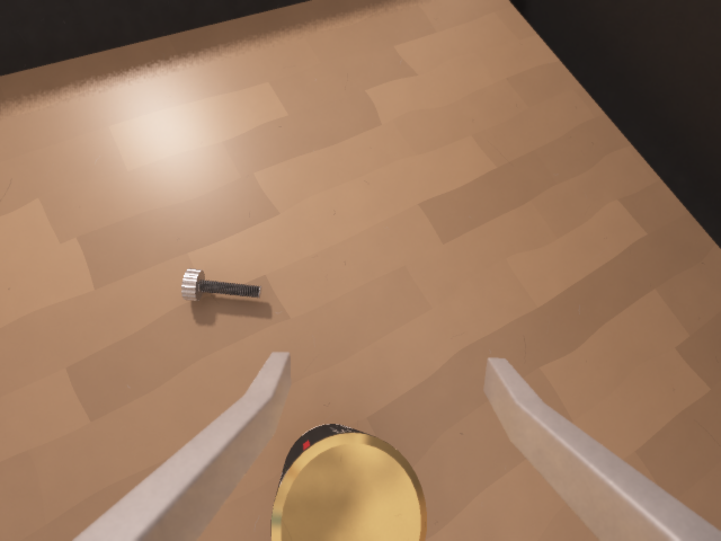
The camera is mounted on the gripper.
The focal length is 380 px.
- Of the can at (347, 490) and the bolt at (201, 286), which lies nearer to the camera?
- The can is in front.
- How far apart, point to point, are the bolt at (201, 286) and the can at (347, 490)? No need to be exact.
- I'd say 19cm.
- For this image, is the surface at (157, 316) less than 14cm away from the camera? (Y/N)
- N
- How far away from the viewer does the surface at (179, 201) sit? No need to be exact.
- 32cm or so.
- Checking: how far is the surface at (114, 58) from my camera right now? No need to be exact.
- Around 36cm.
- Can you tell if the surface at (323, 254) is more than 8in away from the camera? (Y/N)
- Y
